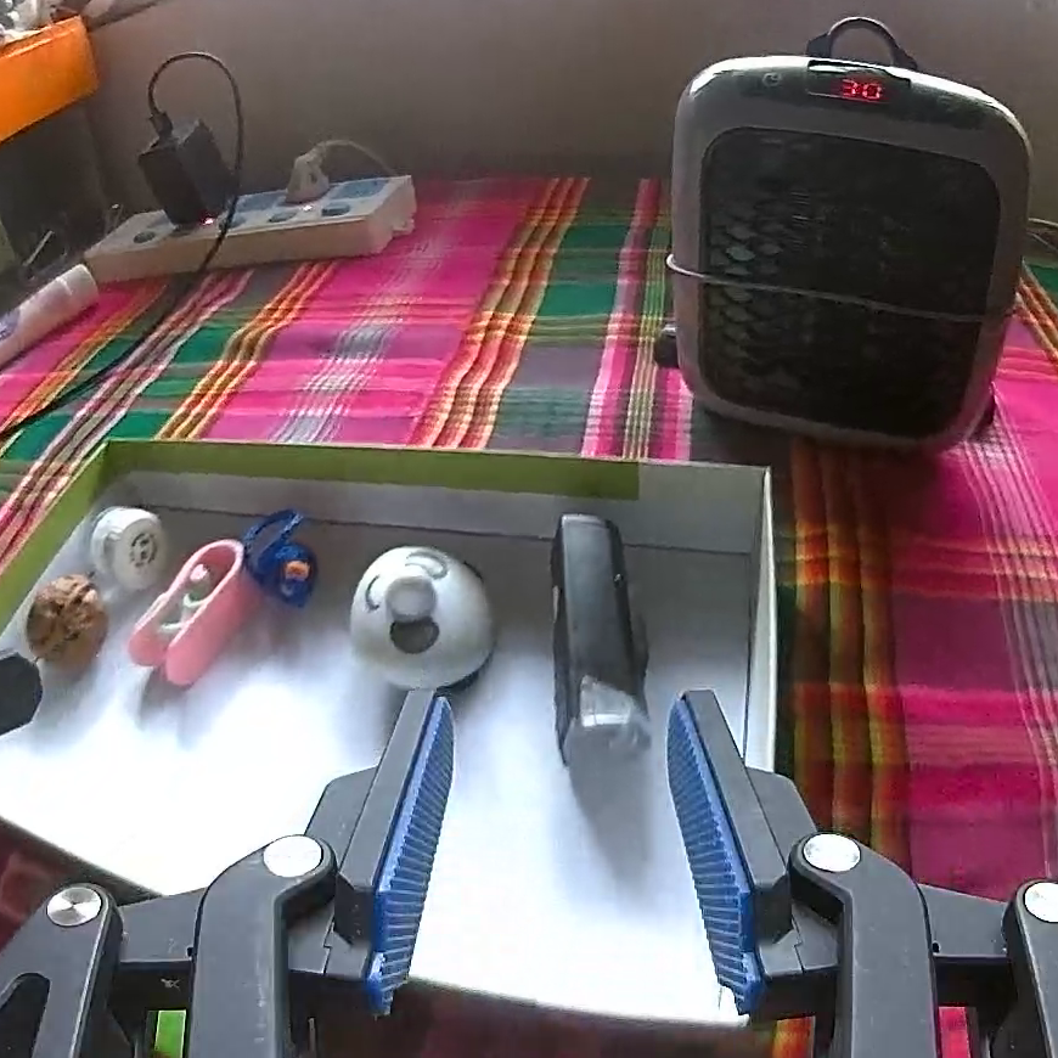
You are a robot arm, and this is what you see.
Input: Nudging the brown walnut near (68,622) so it sits nearer the image's vertical centre line means moving it which way, left or right?
Output: Right
Input: Suppose the grey fan heater near (844,255) gets flicked horizontally so it crosses the whole picture before leaving. Does it go left or right?
Output: Left
Input: Would the white cap near (128,544) mostly fit inside a crop of the image's left half?
Output: Yes
